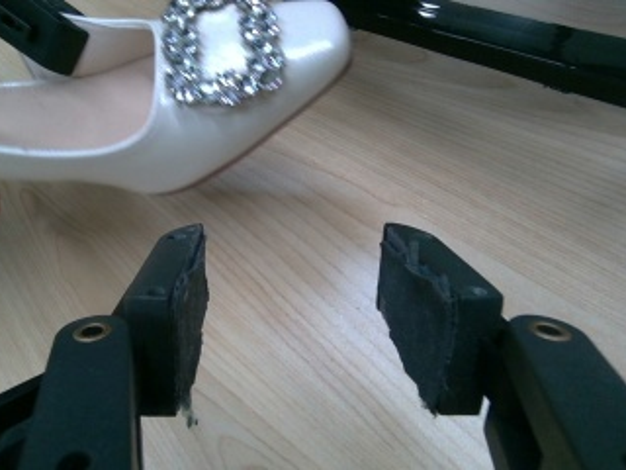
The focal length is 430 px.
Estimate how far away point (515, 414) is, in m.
0.065
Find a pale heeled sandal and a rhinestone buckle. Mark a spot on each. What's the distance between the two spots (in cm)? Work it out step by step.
Pale heeled sandal: at (186, 85), depth ≈ 15.5 cm
Rhinestone buckle: at (233, 87), depth ≈ 15.7 cm
Offset in the image plane ≈ 1.7 cm
Depth offset = 15.7 - 15.5 = 0.2 cm
Straight-line distance = √(offset in the image plane² + depth offset²) = √(1.7² + 0.2²) = 1.7 cm
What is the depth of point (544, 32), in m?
0.217
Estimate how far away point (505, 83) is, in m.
0.223
